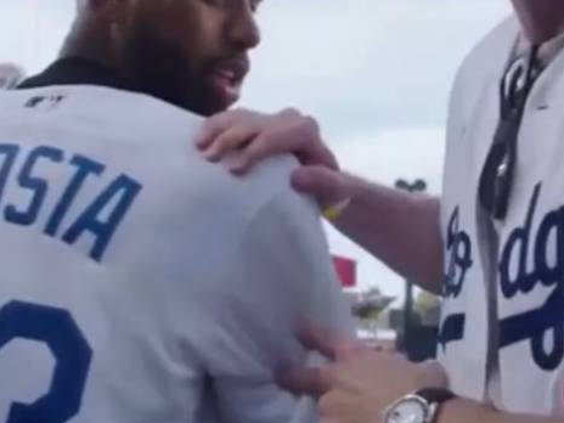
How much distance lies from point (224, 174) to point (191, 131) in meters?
0.11

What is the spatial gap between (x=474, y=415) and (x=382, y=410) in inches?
5.1

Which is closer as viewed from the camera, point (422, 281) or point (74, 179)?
point (74, 179)

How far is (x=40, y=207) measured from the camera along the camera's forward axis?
226 centimetres

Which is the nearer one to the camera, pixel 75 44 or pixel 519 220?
pixel 519 220

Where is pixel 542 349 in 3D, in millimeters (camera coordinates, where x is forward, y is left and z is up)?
(2083, -334, -177)

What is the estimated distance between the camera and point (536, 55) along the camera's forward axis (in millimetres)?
2342

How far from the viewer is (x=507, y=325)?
2.16 m

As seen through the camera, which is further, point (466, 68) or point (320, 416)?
point (466, 68)

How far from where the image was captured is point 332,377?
7.10ft

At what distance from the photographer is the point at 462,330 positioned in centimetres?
229

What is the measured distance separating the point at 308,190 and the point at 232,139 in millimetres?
152

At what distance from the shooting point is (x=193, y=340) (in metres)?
2.21

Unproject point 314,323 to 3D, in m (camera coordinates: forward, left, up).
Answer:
(2.25, -0.04, -0.16)

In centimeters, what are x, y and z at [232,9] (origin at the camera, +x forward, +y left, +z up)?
(259, 8, 34)

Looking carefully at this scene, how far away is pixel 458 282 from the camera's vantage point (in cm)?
235

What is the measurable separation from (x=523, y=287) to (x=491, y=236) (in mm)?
170

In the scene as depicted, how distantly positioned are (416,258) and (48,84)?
75 centimetres

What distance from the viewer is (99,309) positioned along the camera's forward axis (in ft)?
7.20

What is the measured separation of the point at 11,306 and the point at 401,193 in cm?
84

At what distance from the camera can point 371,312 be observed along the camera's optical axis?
58.9 m
